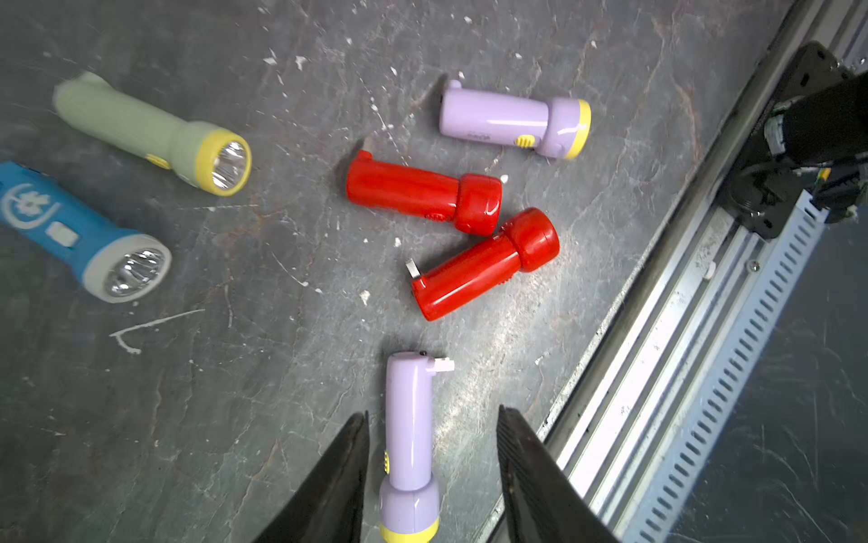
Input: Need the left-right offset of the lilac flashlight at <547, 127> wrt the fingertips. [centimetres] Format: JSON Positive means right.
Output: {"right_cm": 9.3}
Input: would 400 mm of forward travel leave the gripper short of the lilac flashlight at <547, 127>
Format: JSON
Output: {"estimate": false}
